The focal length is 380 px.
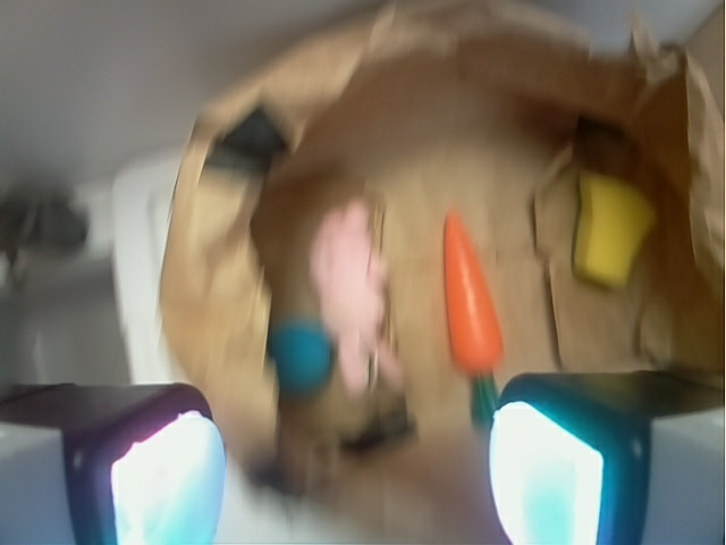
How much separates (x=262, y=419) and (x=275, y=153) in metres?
0.099

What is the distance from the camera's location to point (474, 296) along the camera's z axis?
22.6 centimetres

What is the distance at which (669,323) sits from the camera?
0.208 metres

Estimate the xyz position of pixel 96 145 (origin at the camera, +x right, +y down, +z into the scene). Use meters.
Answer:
(-0.160, -0.085, 0.231)

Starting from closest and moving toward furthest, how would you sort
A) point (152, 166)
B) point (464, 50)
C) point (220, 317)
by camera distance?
point (220, 317) → point (464, 50) → point (152, 166)

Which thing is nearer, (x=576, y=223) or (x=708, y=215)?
(x=708, y=215)

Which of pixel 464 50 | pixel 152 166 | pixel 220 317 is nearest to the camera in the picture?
pixel 220 317

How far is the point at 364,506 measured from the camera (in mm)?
229

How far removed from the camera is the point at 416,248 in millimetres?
242

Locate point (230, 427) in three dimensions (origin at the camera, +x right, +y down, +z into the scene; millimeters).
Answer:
(-38, 50, 123)

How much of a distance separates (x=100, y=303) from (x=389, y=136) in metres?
0.232

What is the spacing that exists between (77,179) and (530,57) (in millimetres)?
295

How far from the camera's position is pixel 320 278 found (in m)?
0.204

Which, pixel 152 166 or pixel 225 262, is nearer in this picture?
pixel 225 262

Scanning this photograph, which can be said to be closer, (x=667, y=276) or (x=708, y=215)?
(x=708, y=215)

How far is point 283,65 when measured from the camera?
0.149 metres

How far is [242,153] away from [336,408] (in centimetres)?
16.2

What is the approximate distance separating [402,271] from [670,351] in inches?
6.70

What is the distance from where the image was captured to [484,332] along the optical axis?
0.730 feet

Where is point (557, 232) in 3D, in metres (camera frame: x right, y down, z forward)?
(0.136, -0.029, 0.234)

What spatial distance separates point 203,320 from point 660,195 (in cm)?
25.2

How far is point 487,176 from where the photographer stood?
0.242 metres

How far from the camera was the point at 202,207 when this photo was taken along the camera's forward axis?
0.131 m
